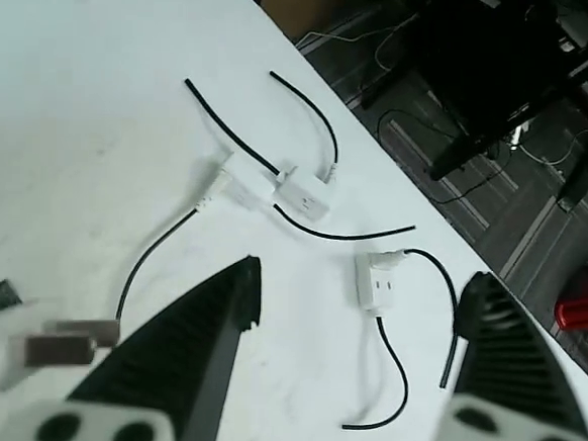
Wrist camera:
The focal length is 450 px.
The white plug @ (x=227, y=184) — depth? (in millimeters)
394mm.
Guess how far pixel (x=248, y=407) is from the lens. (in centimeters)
34.3cm.
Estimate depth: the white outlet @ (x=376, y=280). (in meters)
0.404m.
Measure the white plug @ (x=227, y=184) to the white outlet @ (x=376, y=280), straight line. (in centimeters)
15.6cm.
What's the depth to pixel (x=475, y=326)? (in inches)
4.3in.
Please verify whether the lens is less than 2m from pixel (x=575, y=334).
Yes.
